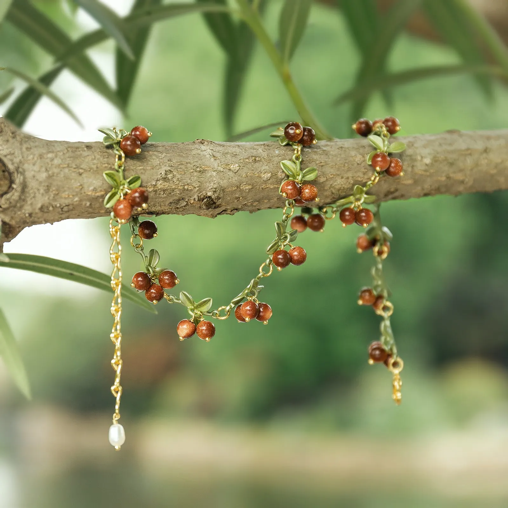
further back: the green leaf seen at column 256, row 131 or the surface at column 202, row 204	The green leaf seen at column 256, row 131
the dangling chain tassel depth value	0.21 meters
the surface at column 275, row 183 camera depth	0.21 meters
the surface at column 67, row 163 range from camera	0.20 meters
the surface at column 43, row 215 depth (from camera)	0.20 meters
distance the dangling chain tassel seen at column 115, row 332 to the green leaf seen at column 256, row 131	0.07 meters
